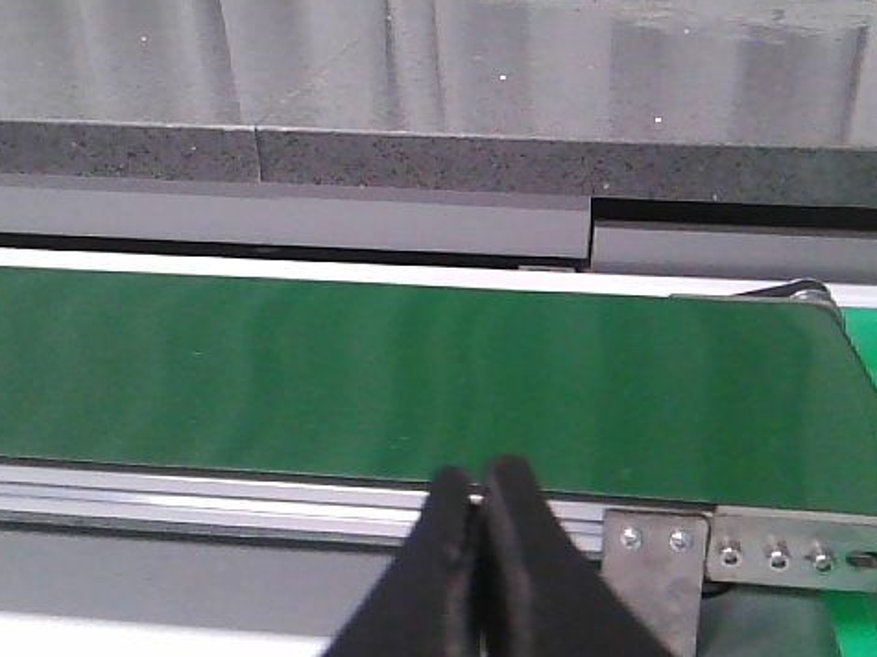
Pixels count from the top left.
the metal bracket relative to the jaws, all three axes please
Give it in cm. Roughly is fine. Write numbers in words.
Right by six centimetres, down by twelve centimetres, forward by fifteen centimetres
